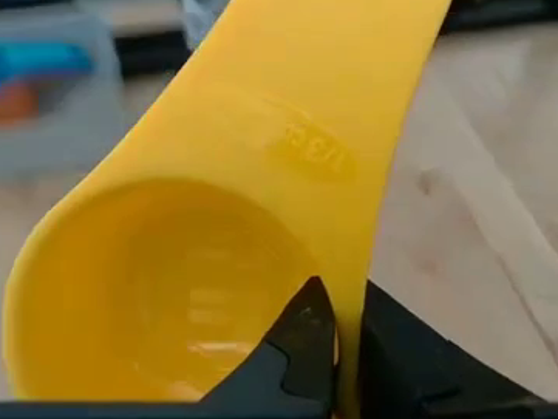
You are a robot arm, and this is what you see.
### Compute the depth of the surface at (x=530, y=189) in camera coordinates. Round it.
42 centimetres

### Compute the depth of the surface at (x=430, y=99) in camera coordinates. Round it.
50 centimetres

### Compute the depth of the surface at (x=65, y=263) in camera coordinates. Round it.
11 centimetres

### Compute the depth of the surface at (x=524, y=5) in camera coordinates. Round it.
59 centimetres

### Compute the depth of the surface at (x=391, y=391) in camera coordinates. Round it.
7 centimetres

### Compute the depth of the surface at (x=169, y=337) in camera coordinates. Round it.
13 centimetres

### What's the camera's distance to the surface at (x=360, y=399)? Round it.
8 centimetres

